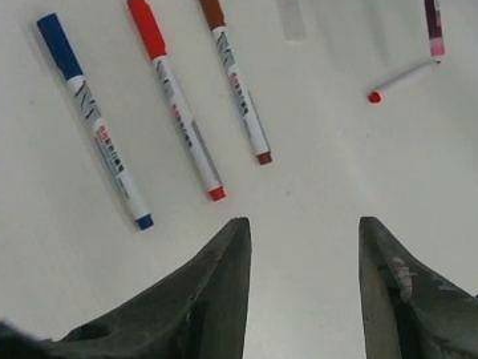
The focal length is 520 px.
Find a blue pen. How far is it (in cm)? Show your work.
Location: (51, 27)
Opposite edges: (45, 17), (146, 229)
Apparent size = √((146 − 45)² + (229 − 17)²) = 235 px
Real size ≈ 13.8 cm
Depth = focal length × real size / apparent size = 520 × 13.8 / 235 = 30.5 cm
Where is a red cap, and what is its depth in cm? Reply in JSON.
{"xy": [141, 12], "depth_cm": 33.0}
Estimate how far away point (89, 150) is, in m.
0.308
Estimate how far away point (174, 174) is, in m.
0.330
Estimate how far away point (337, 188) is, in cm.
38.7
